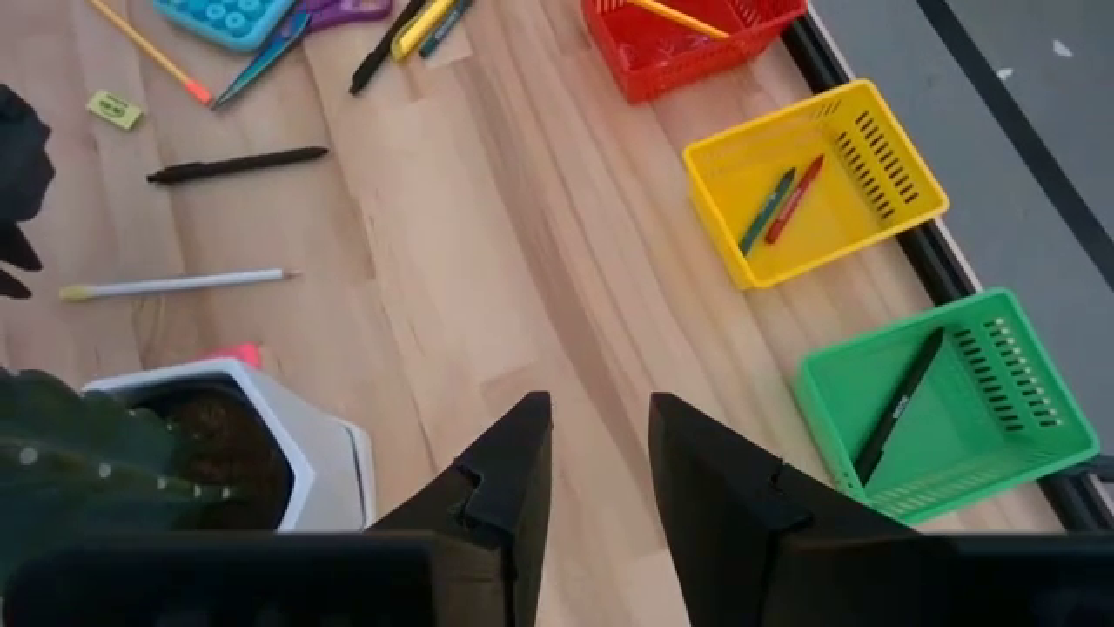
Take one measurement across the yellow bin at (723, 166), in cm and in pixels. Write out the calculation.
Real size: about 12.0 cm
Edge pixels: (781, 109), (842, 255)
Size in pixels = sqrt((842 - 781)^2 + (255 - 109)^2) = 158 px
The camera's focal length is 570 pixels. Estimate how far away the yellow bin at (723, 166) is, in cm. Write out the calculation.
Distance = focal length * real size / size in pixels = 570 * 12.0 / 158 = 43.3 cm
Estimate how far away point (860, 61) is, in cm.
141.2
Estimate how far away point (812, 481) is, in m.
0.070
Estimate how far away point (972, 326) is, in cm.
39.2
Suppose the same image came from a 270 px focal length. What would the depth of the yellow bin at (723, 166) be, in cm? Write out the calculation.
Distance = focal length * real size / size in pixels = 270 * 12.0 / 158 = 20.5 cm
